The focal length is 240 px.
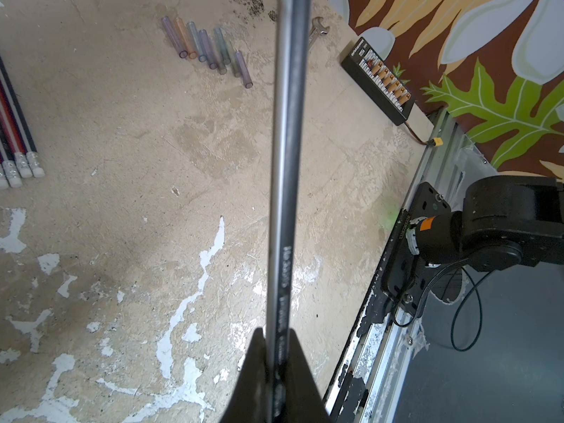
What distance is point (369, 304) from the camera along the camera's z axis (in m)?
0.310

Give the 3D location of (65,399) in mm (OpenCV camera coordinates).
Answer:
(-161, 131, 171)

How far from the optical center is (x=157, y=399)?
0.640 feet

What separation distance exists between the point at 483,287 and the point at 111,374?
20.86 inches

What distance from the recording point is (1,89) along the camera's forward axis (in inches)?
7.61

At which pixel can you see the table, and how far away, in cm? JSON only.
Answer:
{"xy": [119, 256], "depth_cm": 20.5}

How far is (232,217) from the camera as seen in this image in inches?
10.17

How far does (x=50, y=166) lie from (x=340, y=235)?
30.9 centimetres

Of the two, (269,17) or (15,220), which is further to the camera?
(269,17)

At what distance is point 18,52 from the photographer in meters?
0.206

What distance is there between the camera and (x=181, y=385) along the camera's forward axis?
204 millimetres

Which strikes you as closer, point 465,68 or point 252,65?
point 252,65

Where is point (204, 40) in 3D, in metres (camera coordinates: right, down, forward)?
(-0.097, -0.198, 0.288)

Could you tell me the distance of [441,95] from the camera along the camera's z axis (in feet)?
1.630

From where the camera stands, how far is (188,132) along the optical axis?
25.8cm

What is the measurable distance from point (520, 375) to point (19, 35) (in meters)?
0.774

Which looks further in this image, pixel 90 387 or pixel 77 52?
pixel 77 52

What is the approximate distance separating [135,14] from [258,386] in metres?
0.362
